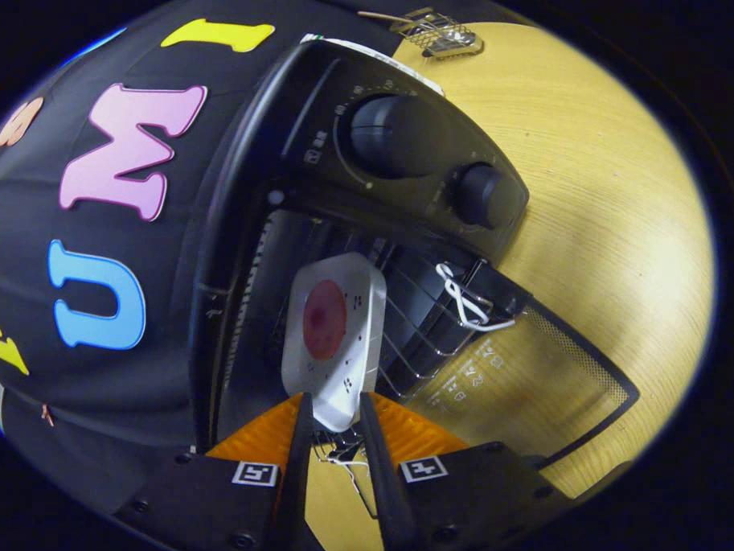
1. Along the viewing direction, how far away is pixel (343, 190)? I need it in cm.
8.9cm
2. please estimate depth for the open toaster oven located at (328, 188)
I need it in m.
0.086m
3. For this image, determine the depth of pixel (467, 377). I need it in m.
0.188m
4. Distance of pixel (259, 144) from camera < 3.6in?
yes
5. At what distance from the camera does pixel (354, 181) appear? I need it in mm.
88mm
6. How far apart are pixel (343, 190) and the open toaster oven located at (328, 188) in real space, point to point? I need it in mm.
6mm
